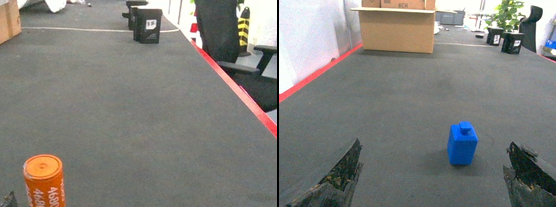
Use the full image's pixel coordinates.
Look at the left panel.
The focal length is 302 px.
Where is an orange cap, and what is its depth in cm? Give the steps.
Location: (44, 190)
Edges: (27, 192), (65, 189)
Apparent size = √((65 − 27)² + (192 − 189)²) = 38 px
Physical size ≈ 4.5 cm
Distance from the camera = focal length × physical size ÷ apparent size = 302 × 4.5 ÷ 38 = 35.8 cm
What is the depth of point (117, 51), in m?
1.105
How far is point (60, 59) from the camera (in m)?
1.007
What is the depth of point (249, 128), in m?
0.618
